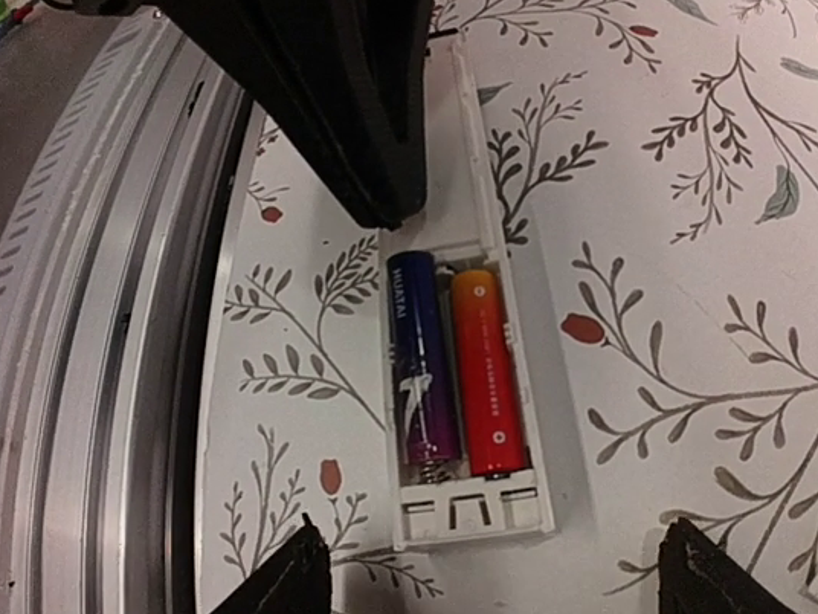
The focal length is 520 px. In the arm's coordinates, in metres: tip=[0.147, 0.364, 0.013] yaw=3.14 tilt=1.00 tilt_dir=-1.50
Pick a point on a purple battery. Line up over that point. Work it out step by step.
Purple battery: pixel (420, 371)
Spot straight below the gripper: (492, 550)
Gap right in the image ~ -0.011 m
Gap up in the image ~ 0.032 m
Image right, in the arm's axes = (cos(yaw), sin(yaw)) = (cos(3.14), sin(3.14)) = (-1.000, 0.002)
Image up, in the arm's axes = (-sin(yaw), cos(yaw)) = (-0.002, -1.000)
Move = gap right * image right + gap up * image up = -0.011 * (-1.000, 0.002) + 0.032 * (-0.002, -1.000) = (0.011, -0.032) m
Target = tip + move = (0.147, 0.364) + (0.011, -0.032) = (0.158, 0.332) m
Distance to move = sqrt(0.011**2 + (-0.032)**2) = 0.034 m
Already lined up (within 0.02 m)? 0.034 >= 0.02, so no
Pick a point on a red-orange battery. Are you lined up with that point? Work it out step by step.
Red-orange battery: pixel (492, 417)
Spot straight below the gripper: (492, 550)
Gap right in the image ~ 0.002 m
Gap up in the image ~ 0.023 m
Image right, in the arm's axes = (cos(yaw), sin(yaw)) = (cos(3.14), sin(3.14)) = (-1.000, 0.002)
Image up, in the arm's axes = (-sin(yaw), cos(yaw)) = (-0.002, -1.000)
Move = gap right * image right + gap up * image up = 0.002 * (-1.000, 0.002) + 0.023 * (-0.002, -1.000) = (-0.002, -0.023) m
Target = tip + move = (0.147, 0.364) + (-0.002, -0.023) = (0.145, 0.341) m
Distance to move = sqrt((-0.002)**2 + (-0.023)**2) = 0.023 m
Lined up (within 0.02 m)? 0.023 >= 0.02, so no
